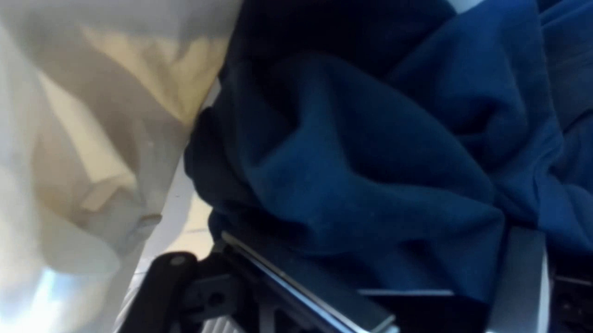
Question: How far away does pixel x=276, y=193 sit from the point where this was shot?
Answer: Around 0.108 metres.

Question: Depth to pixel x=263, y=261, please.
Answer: 0.099 metres or so.

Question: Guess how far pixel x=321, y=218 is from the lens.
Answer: 0.105 metres or so.

